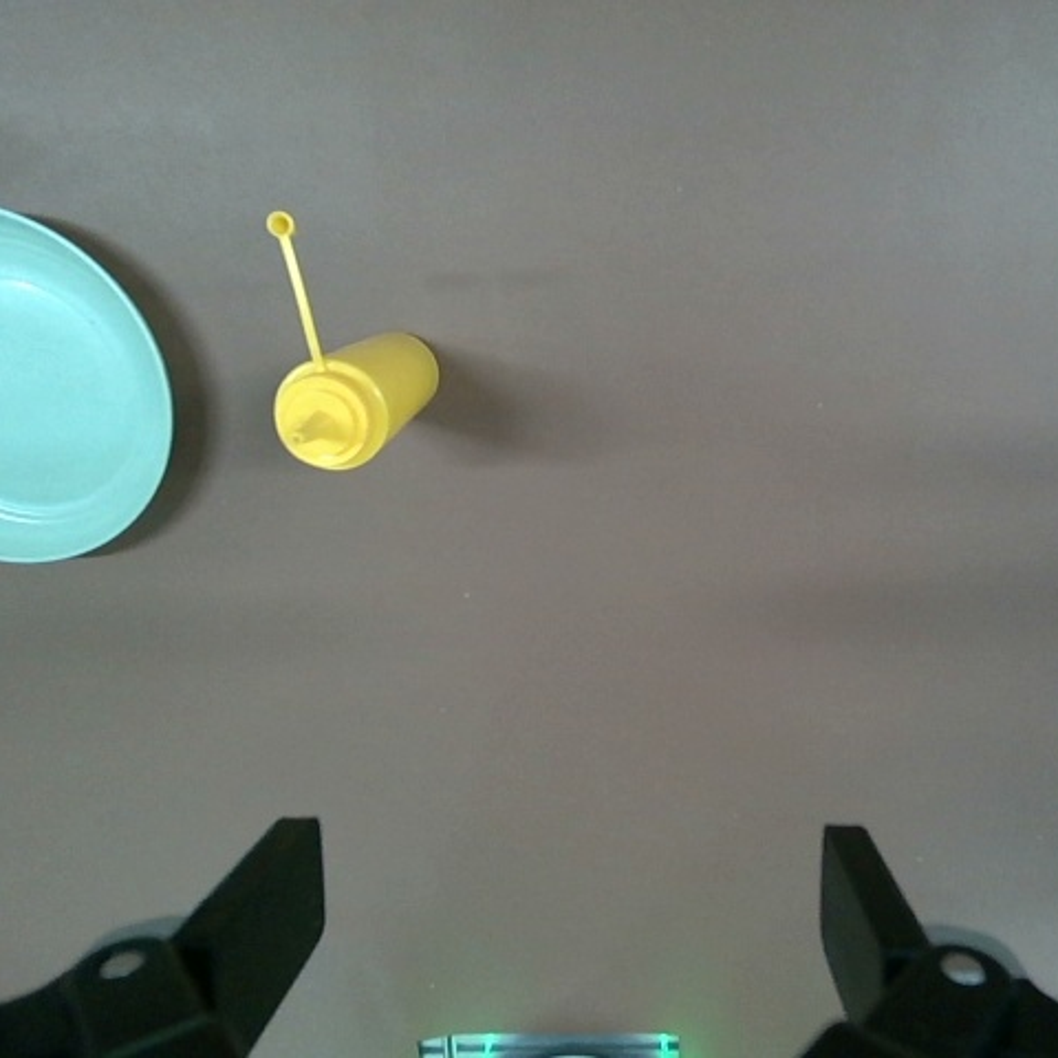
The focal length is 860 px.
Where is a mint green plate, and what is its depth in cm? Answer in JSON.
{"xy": [49, 419], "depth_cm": 49.2}
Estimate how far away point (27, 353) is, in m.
0.481
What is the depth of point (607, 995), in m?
0.628
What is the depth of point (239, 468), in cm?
50.7
